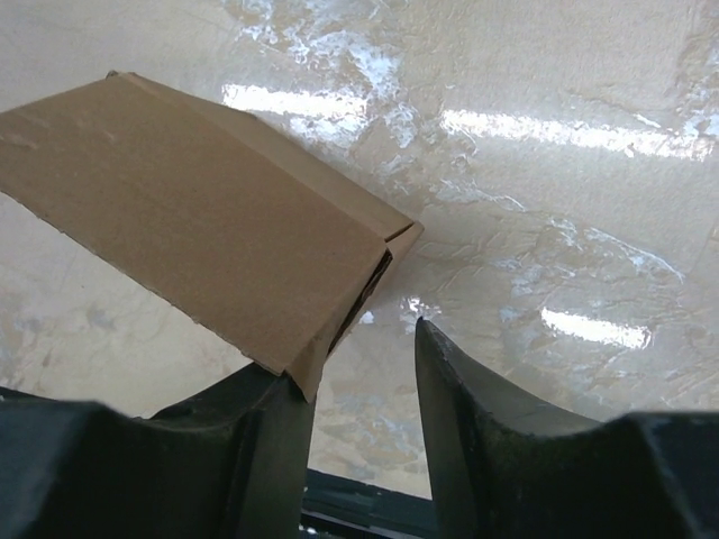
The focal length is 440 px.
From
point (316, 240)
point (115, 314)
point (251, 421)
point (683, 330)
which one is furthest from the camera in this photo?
point (115, 314)

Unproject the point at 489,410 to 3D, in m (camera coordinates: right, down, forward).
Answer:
(0.020, 0.023, 0.074)

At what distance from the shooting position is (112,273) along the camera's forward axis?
0.929 ft

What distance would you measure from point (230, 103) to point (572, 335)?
0.222 m

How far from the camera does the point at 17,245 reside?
11.64 inches

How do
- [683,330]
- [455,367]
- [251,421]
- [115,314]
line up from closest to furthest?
[251,421] < [455,367] < [683,330] < [115,314]

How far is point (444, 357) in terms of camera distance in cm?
10.7

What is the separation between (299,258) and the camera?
4.74 inches

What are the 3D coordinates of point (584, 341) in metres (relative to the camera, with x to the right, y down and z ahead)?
(0.112, 0.034, 0.228)

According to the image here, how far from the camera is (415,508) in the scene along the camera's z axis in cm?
27.1

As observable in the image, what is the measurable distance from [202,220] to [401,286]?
0.142 m

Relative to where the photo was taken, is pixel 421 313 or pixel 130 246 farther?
pixel 421 313

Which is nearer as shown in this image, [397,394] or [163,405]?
[397,394]

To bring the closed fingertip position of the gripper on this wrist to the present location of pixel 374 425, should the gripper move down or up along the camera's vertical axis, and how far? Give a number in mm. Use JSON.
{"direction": "down", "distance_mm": 71}

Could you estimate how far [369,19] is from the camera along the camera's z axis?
0.220 meters

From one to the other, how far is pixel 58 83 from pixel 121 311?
0.144m

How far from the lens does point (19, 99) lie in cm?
27.2

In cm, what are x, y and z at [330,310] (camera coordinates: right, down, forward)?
(-1.0, 0.9, 11.4)

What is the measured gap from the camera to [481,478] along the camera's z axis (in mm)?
60

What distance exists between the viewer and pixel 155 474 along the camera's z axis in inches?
1.73

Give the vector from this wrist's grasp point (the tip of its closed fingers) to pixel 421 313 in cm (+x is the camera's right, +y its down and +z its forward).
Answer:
(3.1, 0.3, 9.5)

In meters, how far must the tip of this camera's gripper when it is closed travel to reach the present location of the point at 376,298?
0.099

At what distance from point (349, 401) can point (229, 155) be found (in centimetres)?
17.4

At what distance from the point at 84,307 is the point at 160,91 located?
0.691 feet

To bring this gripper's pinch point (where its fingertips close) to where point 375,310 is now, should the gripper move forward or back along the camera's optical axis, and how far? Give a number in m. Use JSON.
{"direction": "forward", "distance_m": 0.100}

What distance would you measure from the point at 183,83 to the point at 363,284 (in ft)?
0.625

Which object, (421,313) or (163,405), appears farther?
(163,405)
